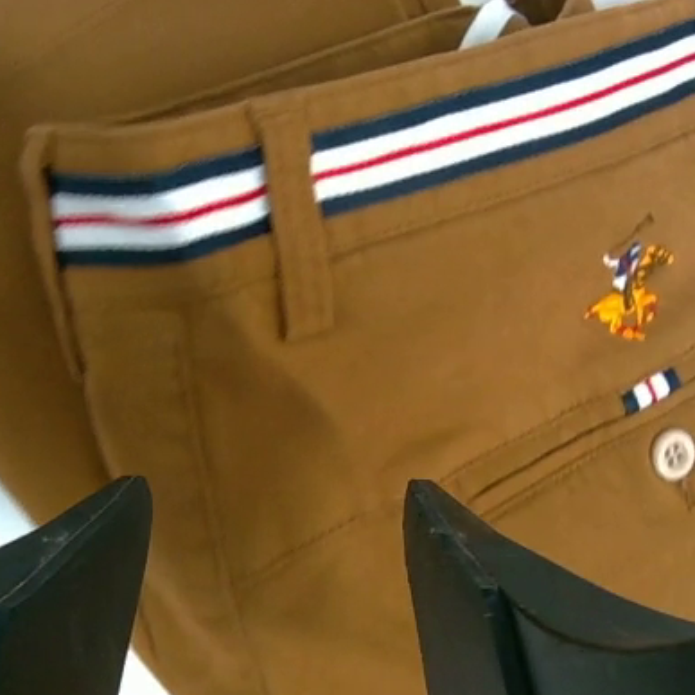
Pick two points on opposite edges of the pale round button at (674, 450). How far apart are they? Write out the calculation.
True span ≈ 1.6 cm
Edge pixels: (674, 430), (674, 482)
Apparent span = 482 − 430 = 52 px
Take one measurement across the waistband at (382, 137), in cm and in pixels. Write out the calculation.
True span ≈ 3.4 cm
Edge pixels: (369, 73), (402, 226)
Apparent span = √((402 − 369)² + (226 − 73)²) = 157 px
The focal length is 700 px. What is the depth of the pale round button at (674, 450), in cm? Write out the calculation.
Depth = focal length × true span / apparent span = 700 × 1.6 / 52 = 21.5 cm
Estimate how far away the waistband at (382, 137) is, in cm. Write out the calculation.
Depth = focal length × true span / apparent span = 700 × 3.4 / 157 = 15.2 cm
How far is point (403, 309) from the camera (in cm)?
16.9
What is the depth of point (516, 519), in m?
0.190
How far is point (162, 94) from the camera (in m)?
0.187
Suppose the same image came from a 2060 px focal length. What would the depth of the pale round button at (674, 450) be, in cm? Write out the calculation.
Depth = focal length × true span / apparent span = 2060 × 1.6 / 52 = 63.4 cm
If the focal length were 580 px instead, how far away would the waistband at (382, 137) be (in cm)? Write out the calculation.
Depth = focal length × true span / apparent span = 580 × 3.4 / 157 = 12.6 cm
